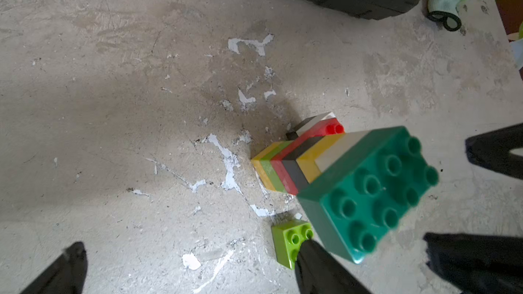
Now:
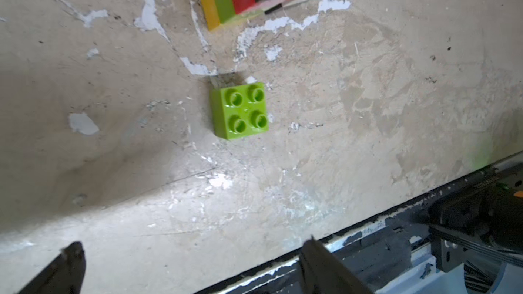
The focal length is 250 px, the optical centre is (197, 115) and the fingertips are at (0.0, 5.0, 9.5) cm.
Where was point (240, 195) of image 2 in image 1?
out of view
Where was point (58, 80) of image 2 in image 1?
[177, 231]
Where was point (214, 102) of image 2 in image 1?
[275, 236]
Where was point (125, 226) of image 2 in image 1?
out of view
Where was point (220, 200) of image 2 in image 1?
out of view
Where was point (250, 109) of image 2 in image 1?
[302, 242]
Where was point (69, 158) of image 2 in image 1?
[183, 289]
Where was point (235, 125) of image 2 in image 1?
[294, 256]
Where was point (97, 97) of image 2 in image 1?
[200, 241]
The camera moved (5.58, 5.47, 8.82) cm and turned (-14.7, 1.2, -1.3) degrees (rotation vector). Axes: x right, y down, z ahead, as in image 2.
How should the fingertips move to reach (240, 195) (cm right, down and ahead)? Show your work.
Same point in image 1: out of view, so can't triangulate
Depth by eye ~ 18.8 cm
Right of the camera ~ 3.2 cm
Down from the camera ~ 5.7 cm
From the fingertips = (right, down, depth) - fingertips = (3.2, 5.7, 18.8) - (0.0, 5.0, 9.5) = (3.2, 0.7, 9.3) cm
Between the fingers? no
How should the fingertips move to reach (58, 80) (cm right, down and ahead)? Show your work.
Same point in image 1: (177, 231)
Lens distortion: small
Without the rotation = (177, 231) rotated by (14.7, -1.2, 1.3) degrees = (172, 160)
Shift in x = 172 - 58 = 114 px
Pixels from centre = 172 - 197 = -25 px
Depth = (focal length * move right - pixels from centre * move ahead) / shift = (250 * 5.58 - (-25) * 8.82) / 114 = (1395 - (-220.5)) / 114 = 1615.5 / 114 = 14.2 cm
Right of the camera ~ -7.9 cm
Down from the camera ~ -1.8 cm
From the fingertips = (right, down, depth) - fingertips = (-7.9, -1.8, 14.2) - (0.0, 5.0, 9.5) = (-7.9, -6.8, 4.7) cm
Between the fingers? no
